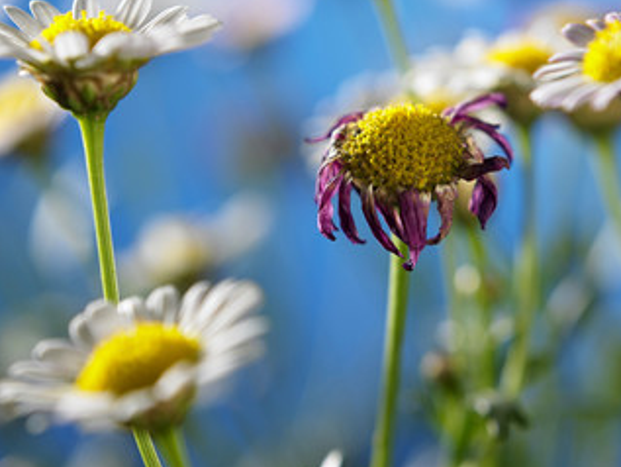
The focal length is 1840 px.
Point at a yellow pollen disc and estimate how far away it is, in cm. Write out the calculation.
Position in the image: (136, 358)
Opposite edges: (75, 381), (194, 338)
Span in pixels = √((194 − 75)² + (381 − 338)²) = 127 px
Actual span ≈ 1.4 cm
Depth = focal length × actual span ÷ span in pixels = 1840 × 1.4 ÷ 127 = 20.3 cm
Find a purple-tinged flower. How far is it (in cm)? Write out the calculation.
Position in the image: (408, 171)
Opposite edges: (316, 199), (506, 140)
Span in pixels = √((506 − 316)² + (199 − 140)²) = 199 px
Actual span ≈ 2.4 cm
Depth = focal length × actual span ÷ span in pixels = 1840 × 2.4 ÷ 199 = 22.2 cm
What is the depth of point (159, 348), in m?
0.21
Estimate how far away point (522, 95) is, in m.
0.26
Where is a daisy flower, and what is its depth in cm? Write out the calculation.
Position in the image: (138, 358)
Opposite edges: (0, 403), (259, 318)
Span in pixels = √((259 − 0)² + (403 − 318)²) = 273 px
Actual span ≈ 3.1 cm
Depth = focal length × actual span ÷ span in pixels = 1840 × 3.1 ÷ 273 = 20.9 cm
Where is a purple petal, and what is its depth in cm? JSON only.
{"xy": [414, 222], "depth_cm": 21.9}
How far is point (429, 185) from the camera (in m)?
0.22
